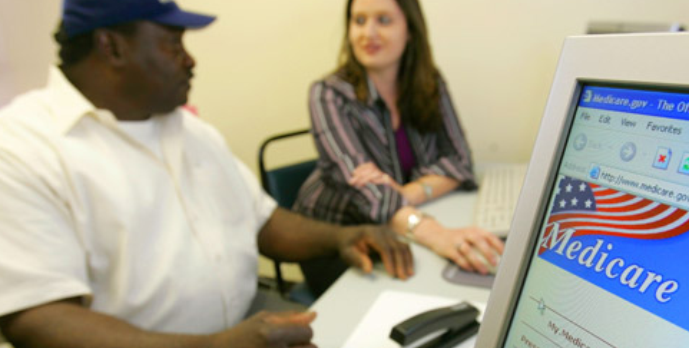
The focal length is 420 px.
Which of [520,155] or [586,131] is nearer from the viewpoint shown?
[586,131]

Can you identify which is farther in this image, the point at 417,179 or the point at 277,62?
the point at 277,62

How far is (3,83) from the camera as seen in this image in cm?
241

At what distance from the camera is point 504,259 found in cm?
31

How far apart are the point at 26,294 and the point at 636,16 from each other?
1.75 metres

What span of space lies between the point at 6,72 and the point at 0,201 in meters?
2.21

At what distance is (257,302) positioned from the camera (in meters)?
1.04

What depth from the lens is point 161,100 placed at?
931 millimetres

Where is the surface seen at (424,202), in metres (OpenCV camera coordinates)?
(0.24, 0.08, 1.21)

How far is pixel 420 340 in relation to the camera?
58 cm

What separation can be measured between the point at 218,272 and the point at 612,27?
1.17 metres

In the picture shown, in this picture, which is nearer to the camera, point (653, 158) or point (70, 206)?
point (653, 158)

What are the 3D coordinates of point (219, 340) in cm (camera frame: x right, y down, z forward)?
(-17, 23, 58)

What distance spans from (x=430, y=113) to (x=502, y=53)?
41 cm

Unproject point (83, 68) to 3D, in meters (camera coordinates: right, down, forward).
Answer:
(-0.53, -0.21, 0.88)

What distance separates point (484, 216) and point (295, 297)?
0.56 meters

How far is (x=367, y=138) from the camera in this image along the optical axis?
128 cm

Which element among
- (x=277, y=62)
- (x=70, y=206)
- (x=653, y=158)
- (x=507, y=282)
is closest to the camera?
(x=653, y=158)

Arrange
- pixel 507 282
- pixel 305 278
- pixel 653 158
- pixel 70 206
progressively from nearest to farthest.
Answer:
pixel 653 158 < pixel 507 282 < pixel 70 206 < pixel 305 278

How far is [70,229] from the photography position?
0.74m

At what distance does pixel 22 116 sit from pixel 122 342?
0.46 meters

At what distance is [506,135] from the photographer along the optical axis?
160 cm

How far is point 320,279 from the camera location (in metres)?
1.14
